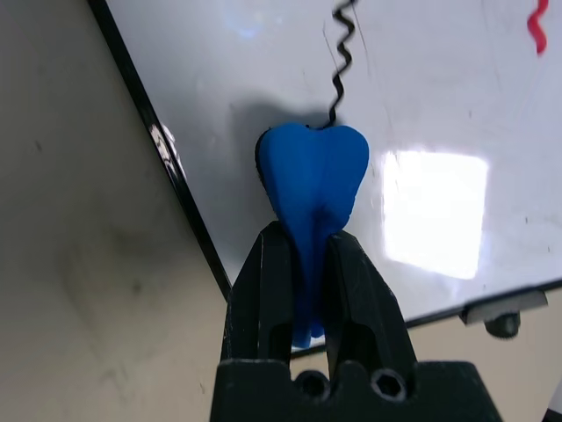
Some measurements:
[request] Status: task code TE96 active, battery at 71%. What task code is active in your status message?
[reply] The active task code is TE96.
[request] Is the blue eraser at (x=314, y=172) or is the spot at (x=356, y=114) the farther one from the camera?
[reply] The spot at (x=356, y=114)
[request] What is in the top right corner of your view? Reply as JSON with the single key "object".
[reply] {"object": "red squiggle"}
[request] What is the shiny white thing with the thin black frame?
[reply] It is a whiteboard.
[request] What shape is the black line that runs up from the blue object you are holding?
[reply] It is a wavy, zigzagging line.
